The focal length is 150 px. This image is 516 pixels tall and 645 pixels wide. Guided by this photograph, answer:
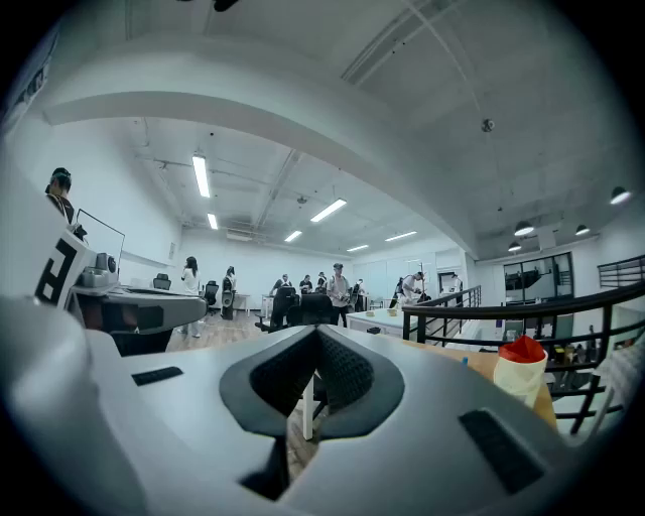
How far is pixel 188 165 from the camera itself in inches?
92.87

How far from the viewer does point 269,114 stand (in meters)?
0.738

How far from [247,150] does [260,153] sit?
0.811 ft

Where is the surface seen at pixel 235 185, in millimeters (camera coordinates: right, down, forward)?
(-2041, -1644, 3279)

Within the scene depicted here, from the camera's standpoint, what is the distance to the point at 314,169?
301.7cm

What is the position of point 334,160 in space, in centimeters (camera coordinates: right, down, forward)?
(12.6, -76.6, 114.6)

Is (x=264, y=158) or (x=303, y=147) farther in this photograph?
(x=264, y=158)

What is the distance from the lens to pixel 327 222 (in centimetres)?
564.7

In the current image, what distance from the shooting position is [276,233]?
6.139 m

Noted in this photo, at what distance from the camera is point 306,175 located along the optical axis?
10.498 feet

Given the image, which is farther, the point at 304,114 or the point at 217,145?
the point at 217,145

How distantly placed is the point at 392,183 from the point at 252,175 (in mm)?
2920

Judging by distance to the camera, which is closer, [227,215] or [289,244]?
[227,215]

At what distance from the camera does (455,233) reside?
2.428m

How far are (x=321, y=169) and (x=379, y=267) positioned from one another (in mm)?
4480

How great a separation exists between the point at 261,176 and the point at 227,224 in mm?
3171

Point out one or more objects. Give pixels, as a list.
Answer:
- container (523,376)

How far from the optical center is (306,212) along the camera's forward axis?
4.964 m
